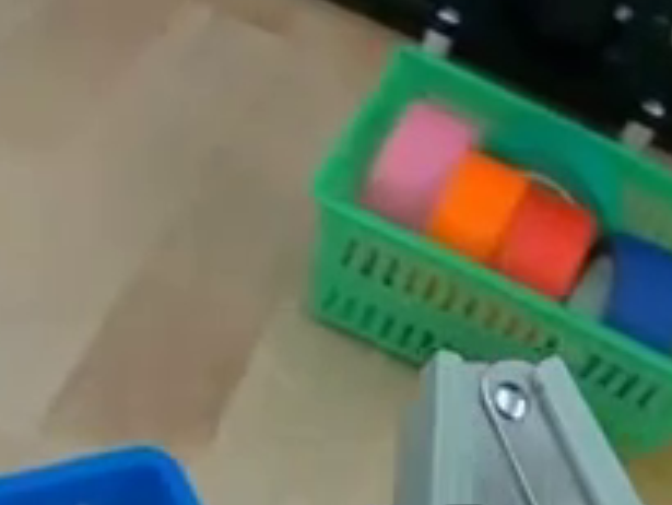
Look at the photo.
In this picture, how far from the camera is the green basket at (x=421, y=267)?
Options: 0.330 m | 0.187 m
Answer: 0.330 m
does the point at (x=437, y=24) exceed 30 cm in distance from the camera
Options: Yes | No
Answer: Yes
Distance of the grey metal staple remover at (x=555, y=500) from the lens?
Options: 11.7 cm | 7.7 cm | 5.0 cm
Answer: 11.7 cm
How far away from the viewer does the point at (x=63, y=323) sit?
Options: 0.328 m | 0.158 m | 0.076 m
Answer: 0.328 m
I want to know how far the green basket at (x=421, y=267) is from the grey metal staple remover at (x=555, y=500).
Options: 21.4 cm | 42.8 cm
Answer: 21.4 cm
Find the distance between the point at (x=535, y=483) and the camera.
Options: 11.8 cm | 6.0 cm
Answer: 11.8 cm
